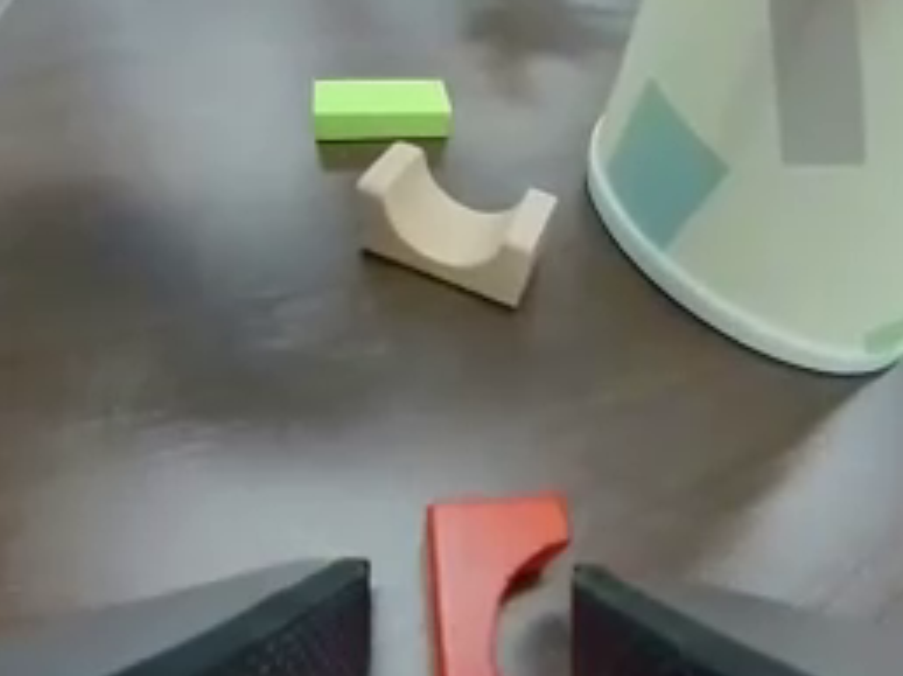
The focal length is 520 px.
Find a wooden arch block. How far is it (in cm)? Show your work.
Position in the image: (418, 225)
Edges: (357, 187), (534, 253)
Size in the image = √((534 - 357)² + (253 - 187)²) = 189 px
Actual size ≈ 6.0 cm
Distance from the camera = focal length · actual size / size in the image = 520 · 6.0 / 189 = 16.5 cm
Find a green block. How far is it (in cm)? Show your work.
Position in the image: (348, 106)
Edges: (313, 112), (449, 112)
Size in the image = 449 - 313 = 136 px
Actual size ≈ 6.0 cm
Distance from the camera = focal length · actual size / size in the image = 520 · 6.0 / 136 = 22.9 cm
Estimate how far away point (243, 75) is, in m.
0.25
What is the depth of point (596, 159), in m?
0.22
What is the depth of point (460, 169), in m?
0.22
